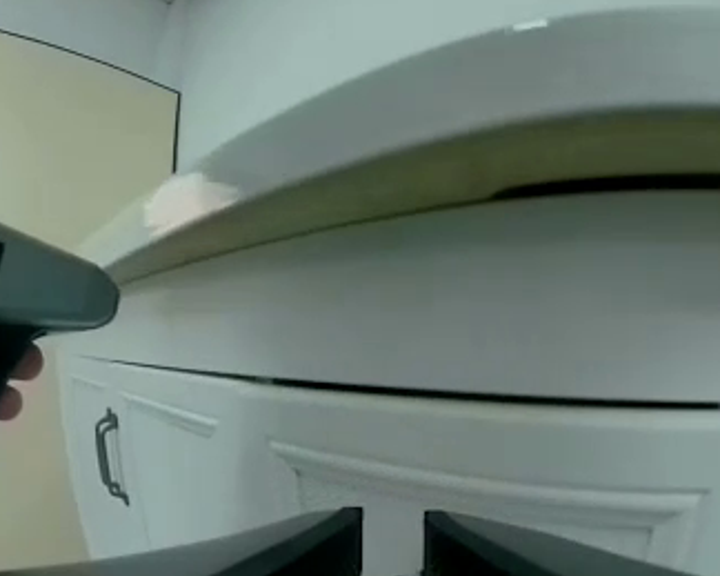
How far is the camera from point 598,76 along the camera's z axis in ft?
0.286

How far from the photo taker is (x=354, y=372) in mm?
184

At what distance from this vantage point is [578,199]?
133mm

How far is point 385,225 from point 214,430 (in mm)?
205

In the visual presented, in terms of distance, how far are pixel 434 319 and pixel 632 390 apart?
0.319ft

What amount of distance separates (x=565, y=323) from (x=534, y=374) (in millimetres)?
27

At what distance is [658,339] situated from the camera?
108 millimetres

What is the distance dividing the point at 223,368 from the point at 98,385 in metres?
0.322

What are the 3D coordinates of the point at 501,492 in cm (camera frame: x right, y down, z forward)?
(6.4, 9.2, 12.6)

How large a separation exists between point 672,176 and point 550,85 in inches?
2.79

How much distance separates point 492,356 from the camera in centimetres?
14.5

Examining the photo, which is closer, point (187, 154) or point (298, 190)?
point (298, 190)

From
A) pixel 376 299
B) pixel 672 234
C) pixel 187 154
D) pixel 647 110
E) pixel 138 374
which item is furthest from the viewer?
pixel 187 154

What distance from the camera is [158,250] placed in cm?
25.3

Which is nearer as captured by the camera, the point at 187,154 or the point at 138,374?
the point at 138,374

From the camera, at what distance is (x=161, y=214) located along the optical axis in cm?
22.9

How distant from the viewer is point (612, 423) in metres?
0.108

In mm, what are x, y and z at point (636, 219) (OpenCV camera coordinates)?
(116, -35, 118)

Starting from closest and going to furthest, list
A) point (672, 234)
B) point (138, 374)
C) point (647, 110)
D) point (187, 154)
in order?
1. point (647, 110)
2. point (672, 234)
3. point (138, 374)
4. point (187, 154)

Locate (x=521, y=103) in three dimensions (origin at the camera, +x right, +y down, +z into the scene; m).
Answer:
(0.051, -0.063, 0.101)

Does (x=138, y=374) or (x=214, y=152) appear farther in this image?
(x=138, y=374)

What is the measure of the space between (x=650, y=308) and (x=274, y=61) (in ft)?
3.973

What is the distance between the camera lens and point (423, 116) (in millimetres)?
121
